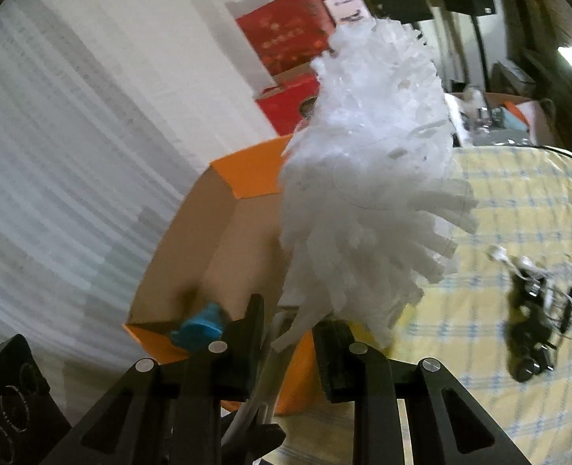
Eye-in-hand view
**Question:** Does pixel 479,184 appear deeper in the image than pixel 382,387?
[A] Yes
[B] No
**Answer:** [A] Yes

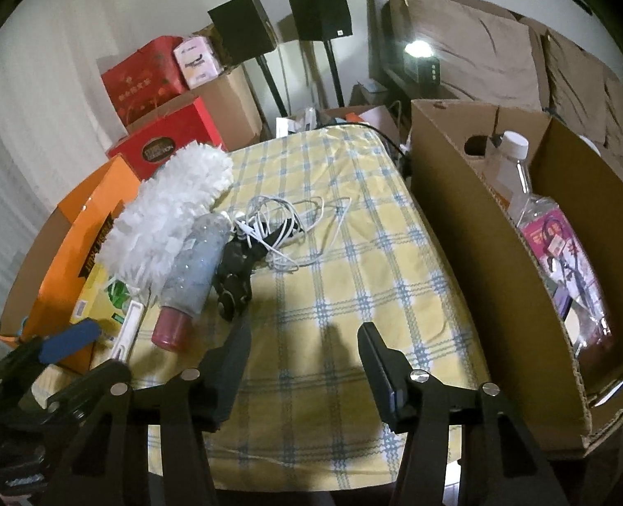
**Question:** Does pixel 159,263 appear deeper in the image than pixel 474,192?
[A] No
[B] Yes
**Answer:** [B] Yes

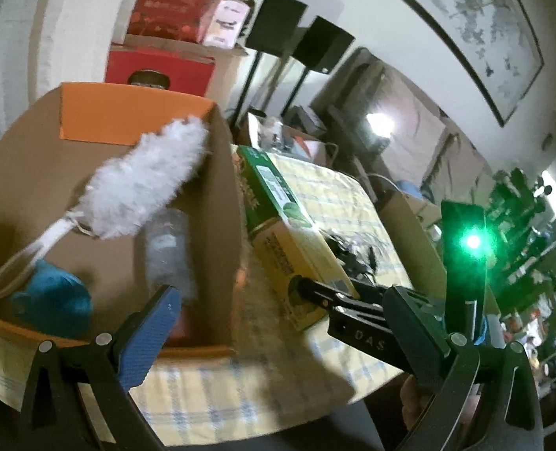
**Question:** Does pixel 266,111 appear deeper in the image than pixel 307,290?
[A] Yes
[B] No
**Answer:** [A] Yes

